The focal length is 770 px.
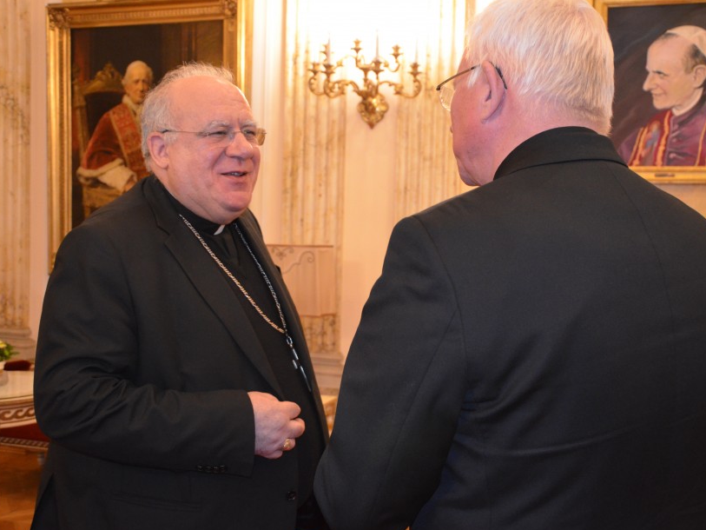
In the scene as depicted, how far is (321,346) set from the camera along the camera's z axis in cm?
612

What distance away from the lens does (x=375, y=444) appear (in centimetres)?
128

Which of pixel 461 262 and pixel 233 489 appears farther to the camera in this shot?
pixel 233 489

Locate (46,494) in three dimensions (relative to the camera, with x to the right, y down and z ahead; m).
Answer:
(-0.92, 0.69, 2.37)

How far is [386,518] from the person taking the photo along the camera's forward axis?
52.2 inches

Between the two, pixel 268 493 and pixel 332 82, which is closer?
pixel 268 493

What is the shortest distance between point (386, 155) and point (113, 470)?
413 cm

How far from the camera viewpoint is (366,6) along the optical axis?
577 cm

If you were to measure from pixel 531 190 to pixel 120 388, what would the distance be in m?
1.30

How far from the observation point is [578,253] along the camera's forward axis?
4.06 ft

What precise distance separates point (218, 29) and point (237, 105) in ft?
13.7

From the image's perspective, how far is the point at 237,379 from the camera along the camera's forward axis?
2253 mm

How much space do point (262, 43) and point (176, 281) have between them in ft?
14.4

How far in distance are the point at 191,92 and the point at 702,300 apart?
1.70 metres

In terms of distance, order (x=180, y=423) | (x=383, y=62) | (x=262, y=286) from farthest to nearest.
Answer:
(x=383, y=62)
(x=262, y=286)
(x=180, y=423)

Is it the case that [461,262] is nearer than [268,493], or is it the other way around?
[461,262]

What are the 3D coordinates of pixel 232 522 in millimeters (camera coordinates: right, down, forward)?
(-338, 722, 2188)

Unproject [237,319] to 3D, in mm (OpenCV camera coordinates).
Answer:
(-336, 158, 2269)

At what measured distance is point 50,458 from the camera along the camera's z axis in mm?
2408

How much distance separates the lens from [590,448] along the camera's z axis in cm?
126

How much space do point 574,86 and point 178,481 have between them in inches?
58.8

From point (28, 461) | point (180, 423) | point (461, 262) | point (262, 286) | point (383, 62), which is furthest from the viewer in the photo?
point (28, 461)

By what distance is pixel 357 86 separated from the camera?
19.0 ft
